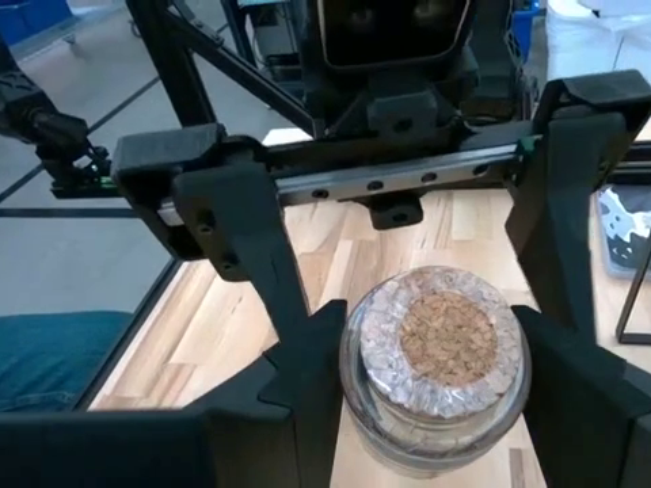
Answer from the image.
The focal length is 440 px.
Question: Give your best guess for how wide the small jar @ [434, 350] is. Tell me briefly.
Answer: The span of the small jar @ [434, 350] from edge to edge is 3.6 cm.

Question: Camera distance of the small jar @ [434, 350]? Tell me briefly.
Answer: The distance from the camera to the small jar @ [434, 350] is 8.0 cm.

